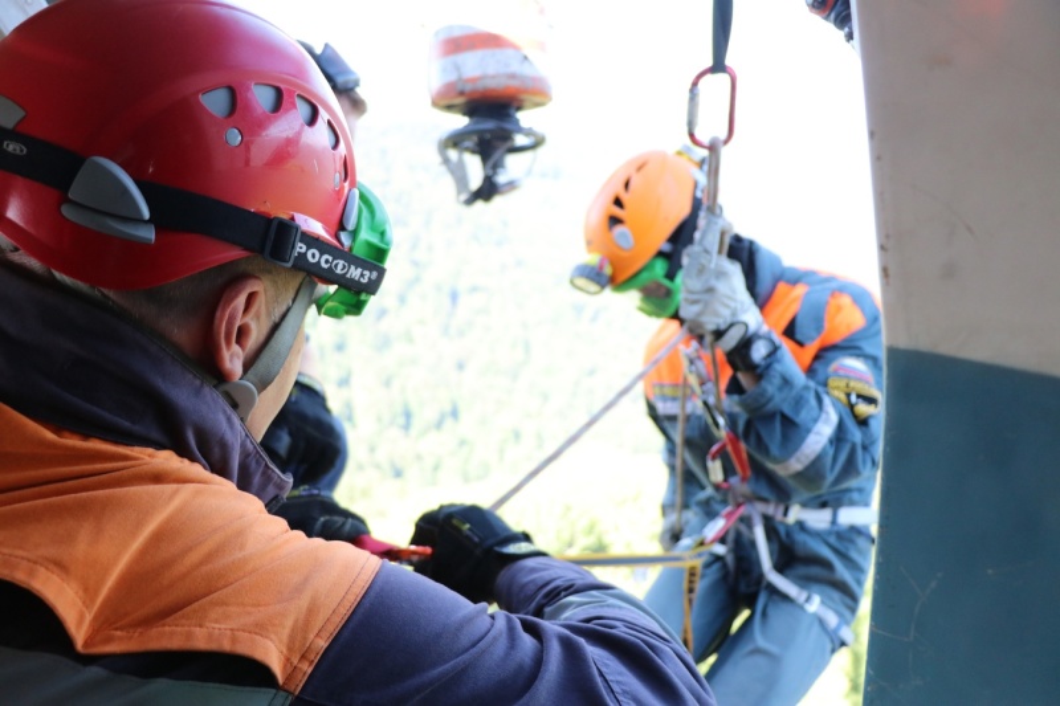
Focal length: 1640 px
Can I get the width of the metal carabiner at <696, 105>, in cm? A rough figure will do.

6 centimetres

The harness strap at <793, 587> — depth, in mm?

2927 millimetres

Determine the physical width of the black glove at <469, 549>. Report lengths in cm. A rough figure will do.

10 centimetres

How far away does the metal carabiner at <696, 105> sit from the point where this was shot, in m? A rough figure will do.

2.10 metres

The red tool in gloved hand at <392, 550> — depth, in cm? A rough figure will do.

188 centimetres

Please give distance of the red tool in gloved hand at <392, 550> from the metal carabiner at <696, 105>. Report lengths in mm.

690 millimetres

